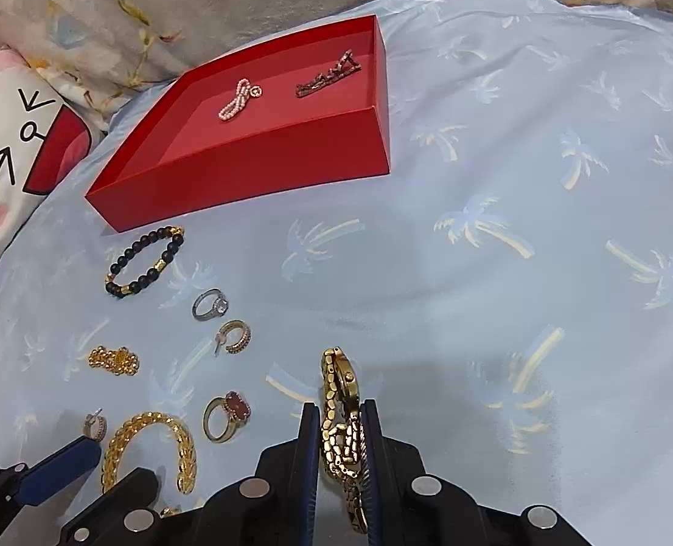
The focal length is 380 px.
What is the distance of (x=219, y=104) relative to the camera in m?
0.405

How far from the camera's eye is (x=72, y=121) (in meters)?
0.521

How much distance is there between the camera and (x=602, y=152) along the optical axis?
0.198 m

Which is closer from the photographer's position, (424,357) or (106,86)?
(424,357)

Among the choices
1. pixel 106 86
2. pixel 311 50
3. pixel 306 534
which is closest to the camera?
pixel 306 534

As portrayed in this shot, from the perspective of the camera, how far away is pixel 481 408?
0.128 metres

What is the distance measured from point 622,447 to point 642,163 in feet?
0.633

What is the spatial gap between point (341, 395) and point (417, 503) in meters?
0.060

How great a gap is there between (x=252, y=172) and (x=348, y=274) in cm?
10.5

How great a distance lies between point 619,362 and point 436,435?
0.084 m

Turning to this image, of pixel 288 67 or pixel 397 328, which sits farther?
pixel 288 67

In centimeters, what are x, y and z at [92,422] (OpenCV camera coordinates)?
(-14.5, 8.2, 17.4)

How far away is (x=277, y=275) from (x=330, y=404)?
0.312 ft

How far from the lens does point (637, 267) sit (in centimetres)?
14.4

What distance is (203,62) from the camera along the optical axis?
20.29 inches

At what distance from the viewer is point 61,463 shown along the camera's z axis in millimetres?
135

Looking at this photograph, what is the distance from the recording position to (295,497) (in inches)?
2.87

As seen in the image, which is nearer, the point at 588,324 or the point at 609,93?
the point at 588,324

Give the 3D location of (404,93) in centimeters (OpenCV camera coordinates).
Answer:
(5.9, -16.0, 30.1)

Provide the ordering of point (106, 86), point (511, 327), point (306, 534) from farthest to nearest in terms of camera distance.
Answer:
point (106, 86) → point (511, 327) → point (306, 534)

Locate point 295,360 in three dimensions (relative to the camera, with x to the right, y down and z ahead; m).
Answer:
(-0.019, 0.039, 0.166)

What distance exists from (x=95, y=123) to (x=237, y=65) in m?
0.392

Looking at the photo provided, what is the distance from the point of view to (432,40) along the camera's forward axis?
0.343 meters
